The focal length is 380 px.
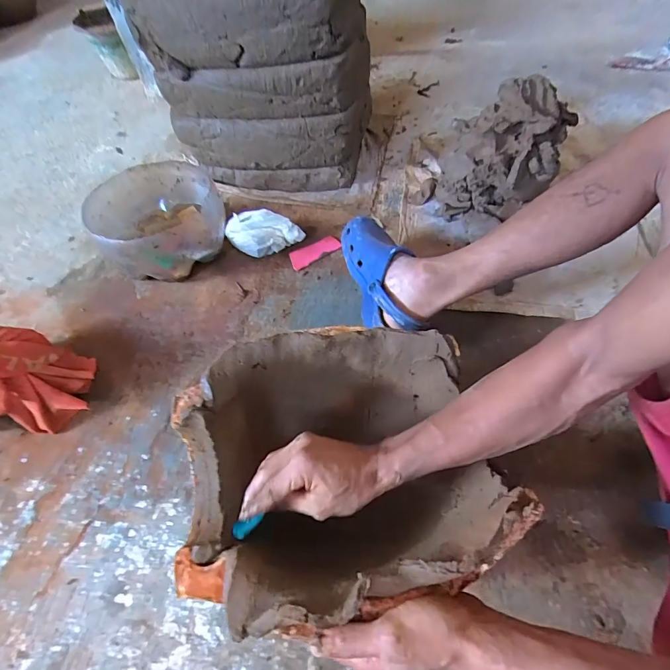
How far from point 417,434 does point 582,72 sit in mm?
1314

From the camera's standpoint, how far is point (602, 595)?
422 millimetres

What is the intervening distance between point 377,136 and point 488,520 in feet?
3.153

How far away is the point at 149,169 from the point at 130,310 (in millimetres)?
302

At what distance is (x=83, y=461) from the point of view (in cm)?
55.0

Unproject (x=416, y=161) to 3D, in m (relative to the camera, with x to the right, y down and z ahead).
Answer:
(0.193, -0.414, 0.897)

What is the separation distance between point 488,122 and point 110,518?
2.841 feet

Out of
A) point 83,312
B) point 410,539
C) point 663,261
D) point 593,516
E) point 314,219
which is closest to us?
point 663,261

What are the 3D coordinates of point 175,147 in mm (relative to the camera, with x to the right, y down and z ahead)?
(-442, -521, 1043)

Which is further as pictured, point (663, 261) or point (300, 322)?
point (300, 322)

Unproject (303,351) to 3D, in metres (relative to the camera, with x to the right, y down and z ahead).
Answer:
(-0.037, 0.020, 0.447)

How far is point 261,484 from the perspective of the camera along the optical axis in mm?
389

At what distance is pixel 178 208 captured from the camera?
0.828 m

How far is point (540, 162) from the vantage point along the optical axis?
636 mm

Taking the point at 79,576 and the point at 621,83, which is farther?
the point at 621,83

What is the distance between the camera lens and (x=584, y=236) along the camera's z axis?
495 mm

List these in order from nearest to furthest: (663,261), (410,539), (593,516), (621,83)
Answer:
(663,261) < (410,539) < (593,516) < (621,83)

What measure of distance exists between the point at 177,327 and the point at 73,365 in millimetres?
165

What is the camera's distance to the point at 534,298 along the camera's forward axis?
65.1cm

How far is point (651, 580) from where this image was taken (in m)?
0.425

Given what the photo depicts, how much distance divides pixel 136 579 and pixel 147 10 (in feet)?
2.780

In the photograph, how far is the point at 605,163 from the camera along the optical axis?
0.485 m
